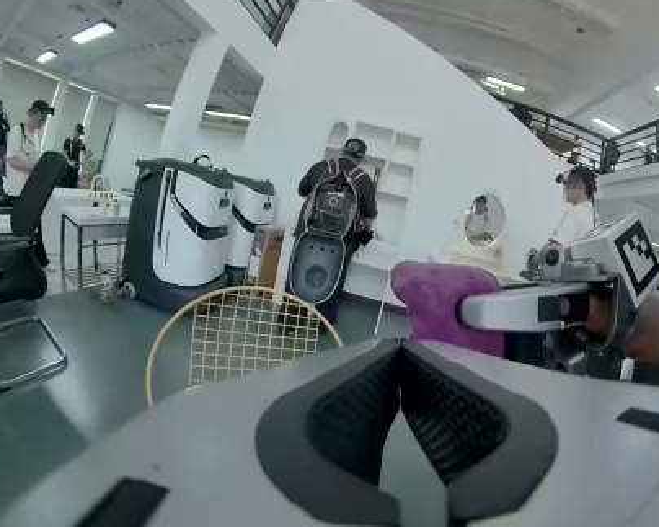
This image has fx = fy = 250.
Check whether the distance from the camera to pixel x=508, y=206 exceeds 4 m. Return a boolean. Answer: False
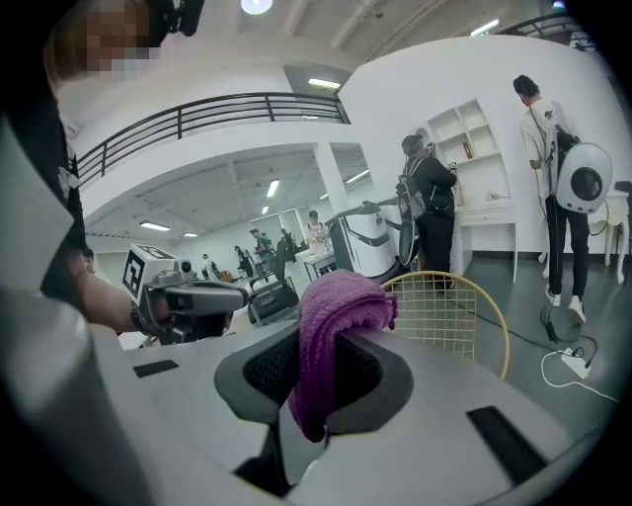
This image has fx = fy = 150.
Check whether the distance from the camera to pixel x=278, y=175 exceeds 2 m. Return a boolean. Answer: True
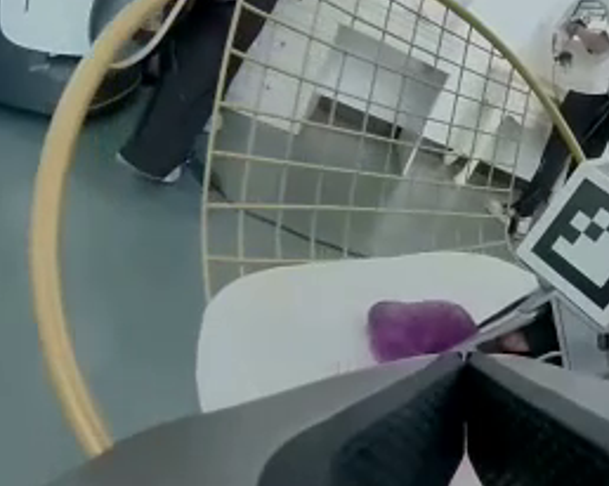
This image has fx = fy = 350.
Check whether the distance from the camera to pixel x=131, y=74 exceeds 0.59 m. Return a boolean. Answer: True
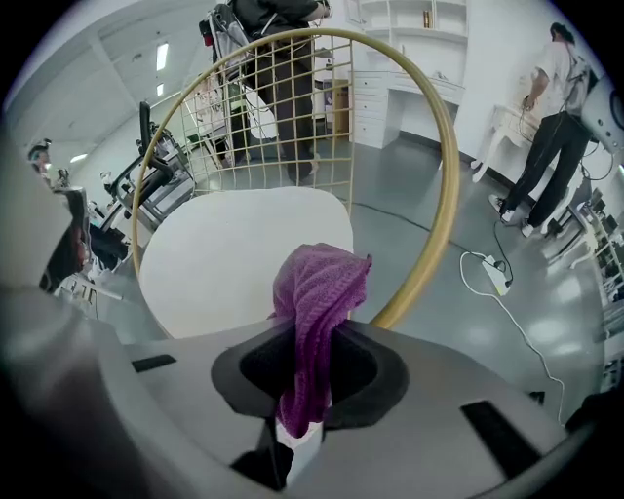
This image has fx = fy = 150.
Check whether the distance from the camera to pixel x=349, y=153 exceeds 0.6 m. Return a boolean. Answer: True
